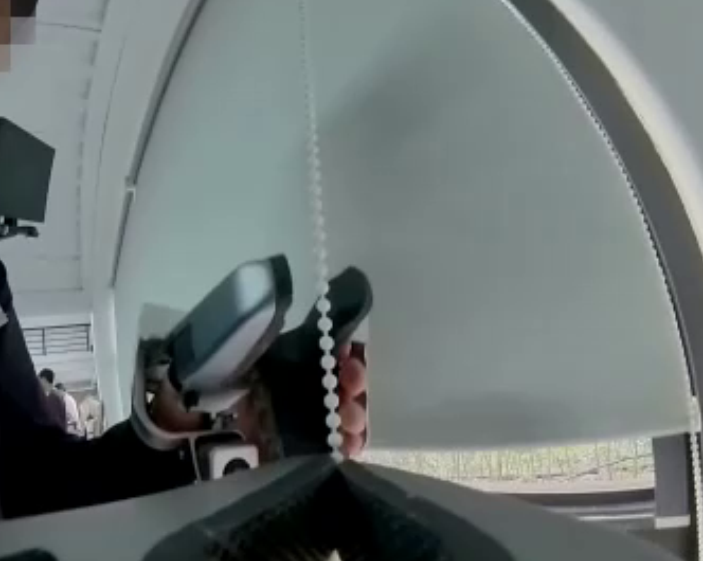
**Question:** Who is nearer to the camera, pixel (119, 121) or pixel (85, 191)?
**Answer:** Pixel (119, 121)

**Question:** Distance of the spot seen at (509, 170) from camera < 8.2 inches?
**Answer:** No

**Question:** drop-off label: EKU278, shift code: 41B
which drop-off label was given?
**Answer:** The drop-off label is EKU278.

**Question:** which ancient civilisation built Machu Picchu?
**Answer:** The Inca built Machu Picchu.

**Question:** Tell me the distance from the camera to pixel (557, 51).
**Answer:** 9.1 inches

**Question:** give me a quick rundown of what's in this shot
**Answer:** A pale roller shade covers most of a window, with a white beaded chain hanging in front of it. A hand is holding a grey and black device on the left, and a strip of grass and fencing shows below the shade. Further back on the left there are people in a bright room.

**Question:** I want to know how far pixel (416, 34) is from the camera.
**Answer:** 13.5 inches

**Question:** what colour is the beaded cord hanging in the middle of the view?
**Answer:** The beaded cord is white.

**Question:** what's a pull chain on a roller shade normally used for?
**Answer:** It's used to raise or lower the shade.

